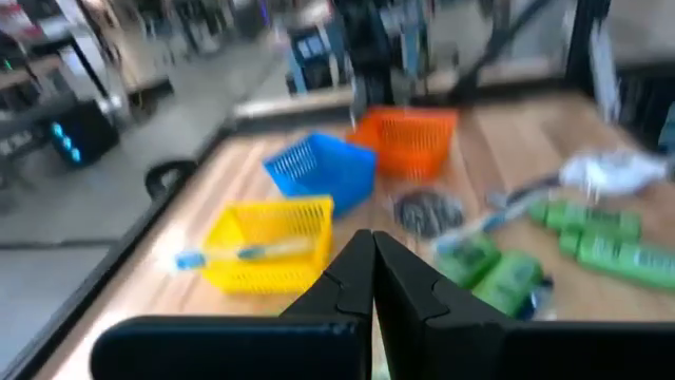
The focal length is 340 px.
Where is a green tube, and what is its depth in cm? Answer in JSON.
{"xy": [640, 263], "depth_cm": 31.0}
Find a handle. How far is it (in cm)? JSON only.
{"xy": [181, 167], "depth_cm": 67.1}
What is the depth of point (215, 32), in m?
4.947
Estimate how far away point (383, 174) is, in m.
0.553
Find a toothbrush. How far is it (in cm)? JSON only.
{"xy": [193, 259], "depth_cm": 37.0}
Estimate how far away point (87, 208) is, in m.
2.593
